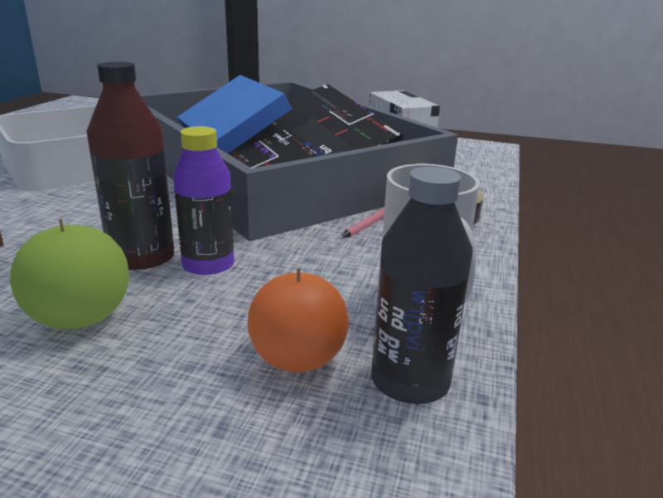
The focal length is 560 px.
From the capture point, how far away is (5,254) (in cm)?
54.7

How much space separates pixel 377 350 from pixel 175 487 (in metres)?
0.151

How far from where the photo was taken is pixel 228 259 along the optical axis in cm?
53.1

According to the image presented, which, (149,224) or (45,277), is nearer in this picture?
(45,277)

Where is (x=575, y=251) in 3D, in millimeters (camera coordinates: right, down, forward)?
(956, 11, 2195)

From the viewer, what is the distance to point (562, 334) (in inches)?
66.65

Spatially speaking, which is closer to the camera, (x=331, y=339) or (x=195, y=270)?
(x=331, y=339)

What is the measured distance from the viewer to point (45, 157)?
0.685 metres

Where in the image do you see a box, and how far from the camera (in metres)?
[237,111], 0.725 metres

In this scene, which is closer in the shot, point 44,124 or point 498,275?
point 498,275

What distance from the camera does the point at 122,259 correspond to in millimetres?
437

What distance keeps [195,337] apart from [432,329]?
190 millimetres

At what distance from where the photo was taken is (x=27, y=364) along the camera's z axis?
401 mm

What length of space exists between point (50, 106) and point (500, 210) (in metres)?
0.877

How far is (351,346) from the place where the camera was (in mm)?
433

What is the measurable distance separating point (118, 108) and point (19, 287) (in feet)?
0.548

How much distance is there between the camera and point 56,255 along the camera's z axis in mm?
401

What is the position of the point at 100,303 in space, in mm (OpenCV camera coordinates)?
(-172, 40, 417)

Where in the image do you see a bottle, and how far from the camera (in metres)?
(130, 169), 0.485 metres
